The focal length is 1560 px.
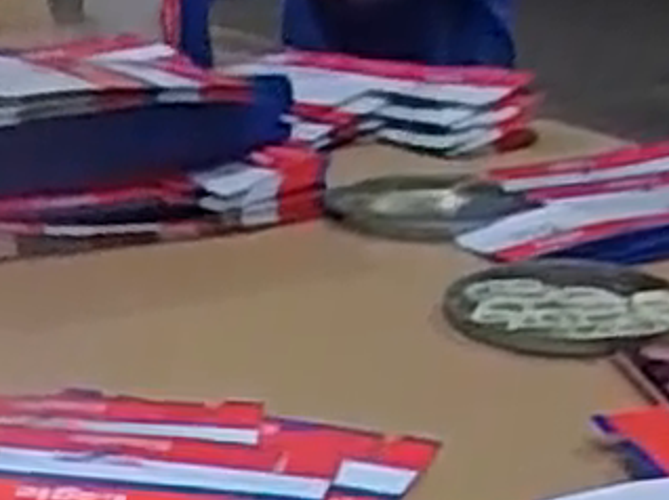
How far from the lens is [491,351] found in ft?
3.33

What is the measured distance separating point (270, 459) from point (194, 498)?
0.265ft

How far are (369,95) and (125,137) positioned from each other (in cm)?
37.1

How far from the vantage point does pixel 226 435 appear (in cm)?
84.9

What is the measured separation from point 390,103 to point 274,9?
367 mm

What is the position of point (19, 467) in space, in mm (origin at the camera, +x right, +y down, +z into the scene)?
(-157, 108, 768)

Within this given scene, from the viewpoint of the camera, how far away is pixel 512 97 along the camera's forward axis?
5.039ft

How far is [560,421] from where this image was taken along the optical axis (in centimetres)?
91.5

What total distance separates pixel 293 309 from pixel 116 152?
0.23 meters

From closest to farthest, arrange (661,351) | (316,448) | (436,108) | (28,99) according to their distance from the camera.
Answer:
(316,448)
(661,351)
(28,99)
(436,108)

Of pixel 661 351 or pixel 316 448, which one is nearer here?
pixel 316 448

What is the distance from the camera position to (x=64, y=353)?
1.02 metres

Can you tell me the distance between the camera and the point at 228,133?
1.29 m

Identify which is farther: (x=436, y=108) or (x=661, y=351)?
(x=436, y=108)

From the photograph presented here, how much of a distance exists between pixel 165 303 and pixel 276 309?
0.08 metres

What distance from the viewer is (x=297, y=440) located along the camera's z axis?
2.775ft

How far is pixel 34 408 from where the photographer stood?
2.900 ft

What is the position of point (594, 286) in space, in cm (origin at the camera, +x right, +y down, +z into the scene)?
(17.8, 2.6, 107.9)

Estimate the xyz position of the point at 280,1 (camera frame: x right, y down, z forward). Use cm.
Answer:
(-6.3, -28.8, 183.9)

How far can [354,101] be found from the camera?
1548 millimetres

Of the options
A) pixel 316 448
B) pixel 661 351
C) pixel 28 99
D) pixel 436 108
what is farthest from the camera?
pixel 436 108

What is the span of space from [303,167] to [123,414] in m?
0.46
